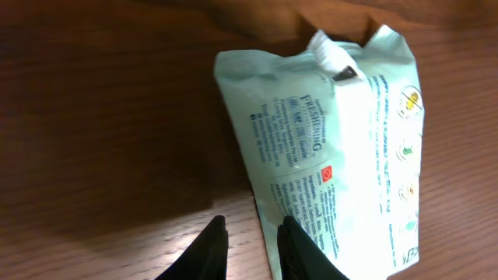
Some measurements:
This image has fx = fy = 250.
Which side of the fingers is the mint-green pack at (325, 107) on, and how far over? (in metres)
Answer: Right 0.029 meters.
Tell me whether the mint-green pack is above or below the gripper axis in the wrist view, and how far. (in metres)
Answer: Up 0.042 meters.
How far does the arm still need to advance before the fingertips are even with the mint-green pack? (in metres)
Answer: 0.020 meters.
